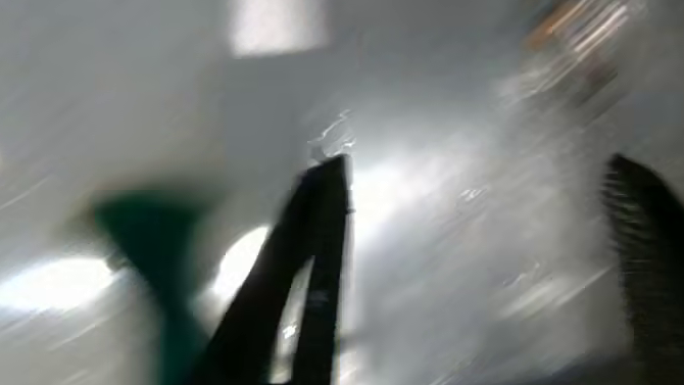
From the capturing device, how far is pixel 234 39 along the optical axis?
46.6cm

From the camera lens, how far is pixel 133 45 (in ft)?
1.485

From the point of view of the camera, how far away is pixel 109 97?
1.483 ft

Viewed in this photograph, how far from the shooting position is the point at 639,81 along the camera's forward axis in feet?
1.764

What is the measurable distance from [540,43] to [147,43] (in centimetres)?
28.8

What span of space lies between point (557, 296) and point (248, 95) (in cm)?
28.9

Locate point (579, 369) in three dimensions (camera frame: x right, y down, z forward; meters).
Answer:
(0.195, 0.145, 0.528)

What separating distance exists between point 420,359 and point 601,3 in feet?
1.049

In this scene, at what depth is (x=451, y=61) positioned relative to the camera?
502 millimetres

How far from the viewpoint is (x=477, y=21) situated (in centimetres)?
50.2

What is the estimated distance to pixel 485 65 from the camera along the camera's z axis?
1.669 feet

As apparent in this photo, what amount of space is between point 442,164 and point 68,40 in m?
0.265

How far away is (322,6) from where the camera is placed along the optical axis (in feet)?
1.558

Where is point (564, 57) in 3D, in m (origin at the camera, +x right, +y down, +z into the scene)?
(0.178, -0.108, 0.522)

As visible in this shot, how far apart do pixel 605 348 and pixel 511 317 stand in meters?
0.091

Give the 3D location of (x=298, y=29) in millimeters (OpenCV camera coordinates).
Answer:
(-29, -113, 474)

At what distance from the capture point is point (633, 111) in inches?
21.16

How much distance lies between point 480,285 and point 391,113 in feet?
0.497
